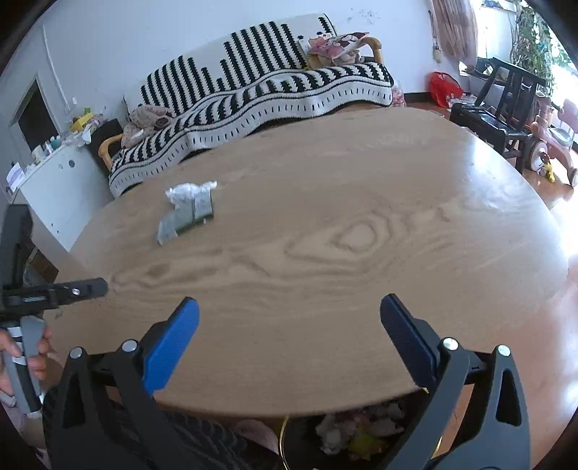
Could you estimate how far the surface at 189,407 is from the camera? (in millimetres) Approx. 147 millimetres
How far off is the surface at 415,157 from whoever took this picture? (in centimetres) Approx. 30.0 centimetres
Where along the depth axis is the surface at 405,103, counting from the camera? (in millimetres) Approx. 1533 millimetres
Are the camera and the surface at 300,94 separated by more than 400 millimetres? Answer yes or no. Yes
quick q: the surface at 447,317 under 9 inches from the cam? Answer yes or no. Yes
